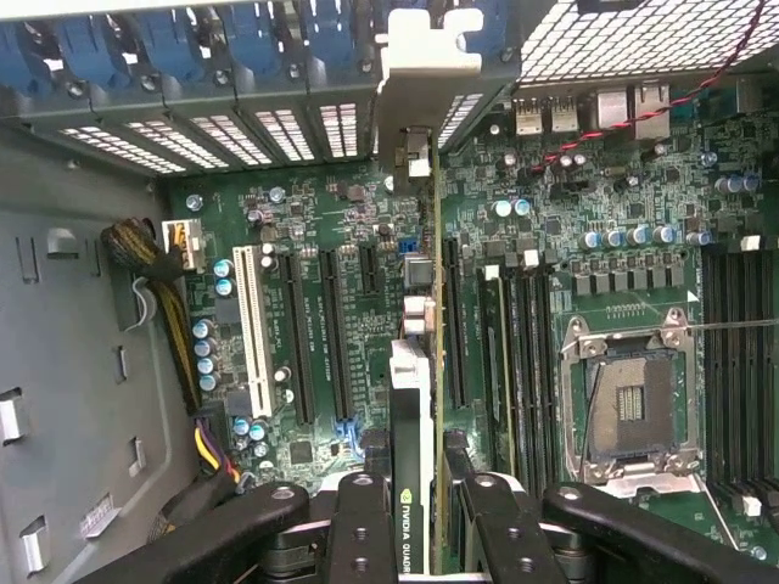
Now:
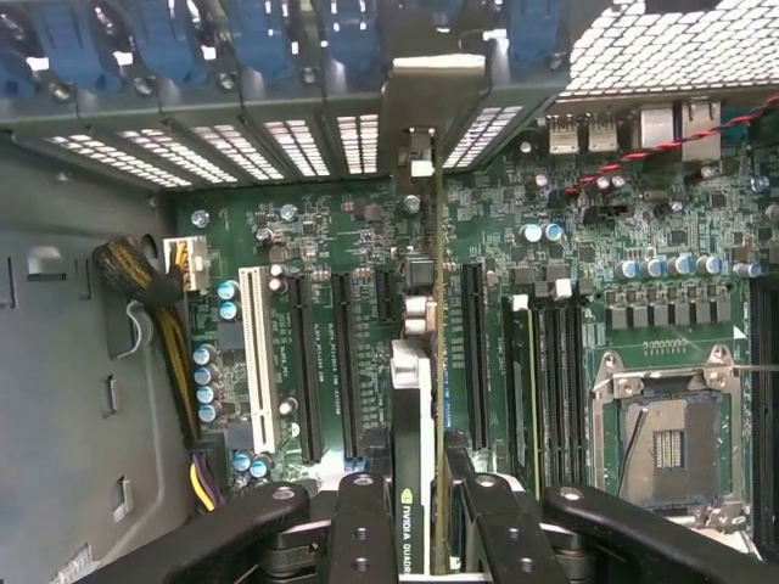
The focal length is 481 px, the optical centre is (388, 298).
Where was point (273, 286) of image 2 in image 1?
[264, 264]
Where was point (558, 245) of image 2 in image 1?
[526, 219]
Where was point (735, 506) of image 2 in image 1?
[690, 453]
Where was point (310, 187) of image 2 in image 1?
[297, 171]
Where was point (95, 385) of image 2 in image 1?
[108, 354]
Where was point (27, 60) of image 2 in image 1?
[45, 61]
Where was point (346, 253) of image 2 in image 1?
[331, 232]
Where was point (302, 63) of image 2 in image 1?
[288, 60]
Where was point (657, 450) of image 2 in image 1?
[620, 405]
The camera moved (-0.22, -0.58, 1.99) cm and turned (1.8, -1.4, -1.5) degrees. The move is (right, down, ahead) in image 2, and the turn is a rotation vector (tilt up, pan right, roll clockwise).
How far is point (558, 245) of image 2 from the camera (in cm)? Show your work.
Match in image 1: (526, 219)
Lens distortion: small
With the camera's turn undone = (526, 219) rotated by (-1.8, 1.4, 1.5) degrees = (540, 238)
Parallax in x = 540 − 558 = -18 px
Pixels from centre = 540 − 388 = 152 px
Depth = (focal length × move right − pixels from centre × move ahead) ÷ parallax = (481 × (-0.22) − 152 × 1.99) ÷ (-18) = (-105.82 − 302.48) ÷ (-18) = -408.3 ÷ (-18) = 22.7 cm
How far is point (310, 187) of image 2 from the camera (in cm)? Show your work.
Match in image 1: (297, 171)
Lens distortion: small
With the camera's turn undone = (297, 171) rotated by (-1.8, 1.4, 1.5) degrees = (313, 185)
Parallax in x = 313 − 310 = 3 px, too small to triangulate
Estimated depth ≈ 22.8 cm
